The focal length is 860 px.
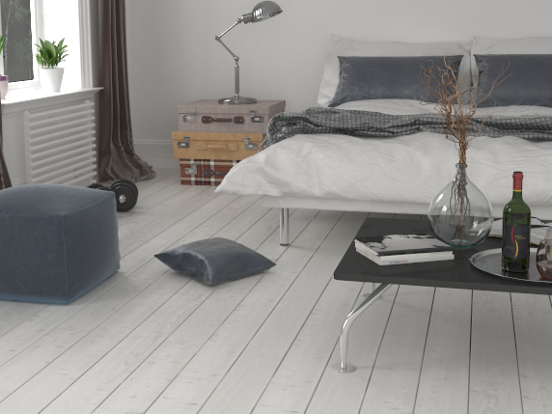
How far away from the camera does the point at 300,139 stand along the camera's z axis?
13.8ft

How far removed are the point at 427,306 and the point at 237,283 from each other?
2.60 feet

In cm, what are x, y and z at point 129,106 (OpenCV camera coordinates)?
(-109, -75, 631)

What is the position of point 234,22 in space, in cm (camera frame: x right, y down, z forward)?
(-30, -138, 632)

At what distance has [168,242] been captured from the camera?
14.2ft

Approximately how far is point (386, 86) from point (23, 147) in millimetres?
2305

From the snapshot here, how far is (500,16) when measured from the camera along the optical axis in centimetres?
590

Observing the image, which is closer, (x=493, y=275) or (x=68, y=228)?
(x=493, y=275)

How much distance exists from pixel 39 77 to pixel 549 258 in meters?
4.19

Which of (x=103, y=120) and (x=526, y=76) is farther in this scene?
(x=103, y=120)

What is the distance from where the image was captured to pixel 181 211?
5.05 meters

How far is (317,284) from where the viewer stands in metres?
3.64

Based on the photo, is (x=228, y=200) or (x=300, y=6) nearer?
(x=228, y=200)

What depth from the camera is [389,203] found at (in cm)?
402

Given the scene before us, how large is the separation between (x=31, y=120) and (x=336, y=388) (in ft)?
10.4

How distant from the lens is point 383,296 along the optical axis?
3.48m

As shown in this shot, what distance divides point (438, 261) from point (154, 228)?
7.11ft

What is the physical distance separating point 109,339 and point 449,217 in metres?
1.23

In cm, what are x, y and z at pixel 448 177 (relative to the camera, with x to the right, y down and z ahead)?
(76, -14, 389)

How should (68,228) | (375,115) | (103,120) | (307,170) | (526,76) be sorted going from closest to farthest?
(68,228), (307,170), (375,115), (526,76), (103,120)

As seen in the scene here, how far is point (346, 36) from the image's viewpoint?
6159mm

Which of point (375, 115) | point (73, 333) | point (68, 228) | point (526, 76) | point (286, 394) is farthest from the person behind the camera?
point (526, 76)

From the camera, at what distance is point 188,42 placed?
6432 mm
